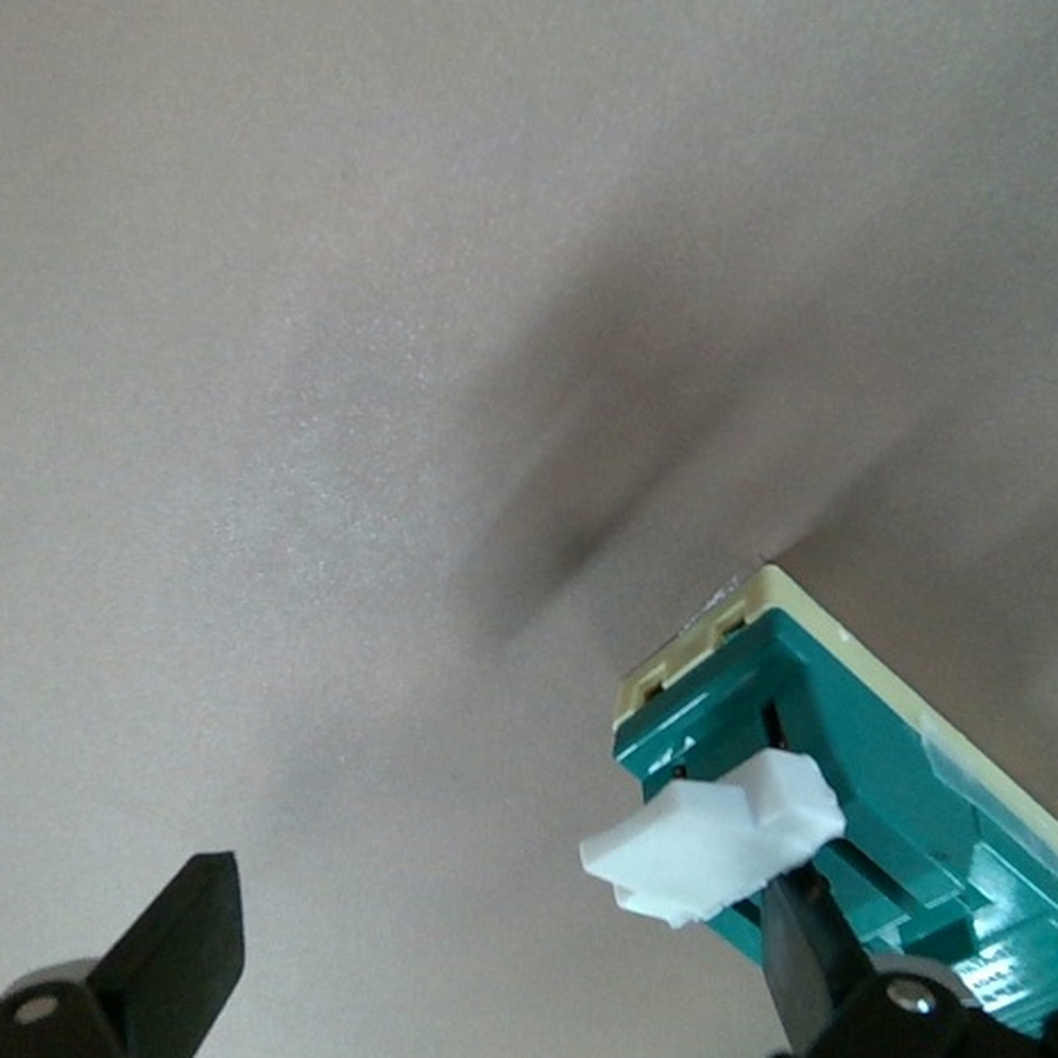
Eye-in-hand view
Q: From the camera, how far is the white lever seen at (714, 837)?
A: About 13.3 centimeters.
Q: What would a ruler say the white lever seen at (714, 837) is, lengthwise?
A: Estimated 4.0 centimeters.
